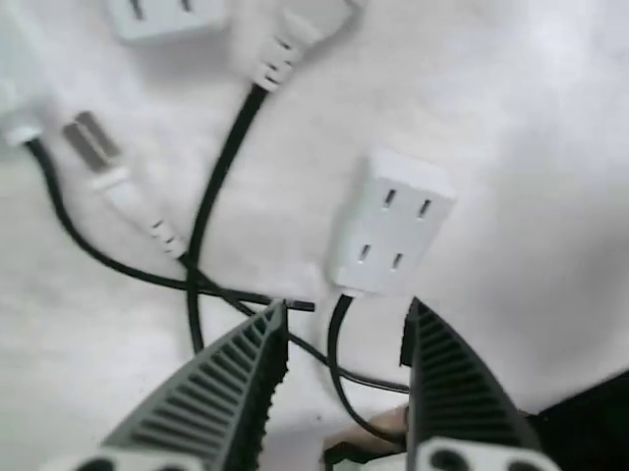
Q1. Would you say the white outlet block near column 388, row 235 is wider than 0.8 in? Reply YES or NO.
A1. YES

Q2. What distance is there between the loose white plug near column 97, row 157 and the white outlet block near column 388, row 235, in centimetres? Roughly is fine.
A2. 10 cm

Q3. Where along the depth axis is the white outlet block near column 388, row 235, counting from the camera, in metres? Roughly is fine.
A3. 0.15 m

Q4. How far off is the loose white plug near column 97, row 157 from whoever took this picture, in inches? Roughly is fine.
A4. 5 in

